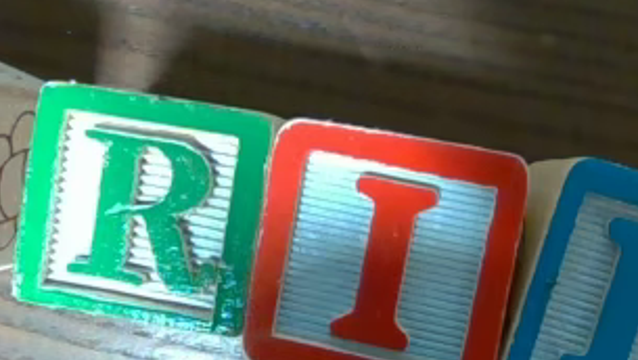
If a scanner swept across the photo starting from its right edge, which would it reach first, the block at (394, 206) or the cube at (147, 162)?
the block

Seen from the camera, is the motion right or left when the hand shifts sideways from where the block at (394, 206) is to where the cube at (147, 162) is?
left

